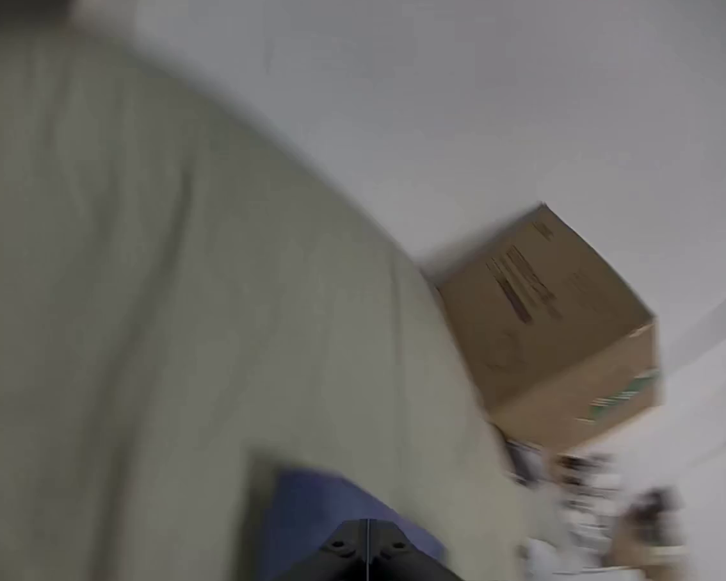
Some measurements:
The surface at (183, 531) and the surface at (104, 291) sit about 6.4 in from each other.
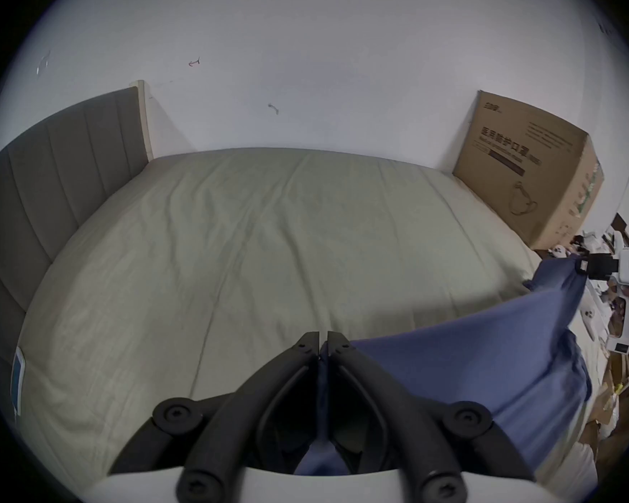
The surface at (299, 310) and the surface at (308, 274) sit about 2.4 in from each other.
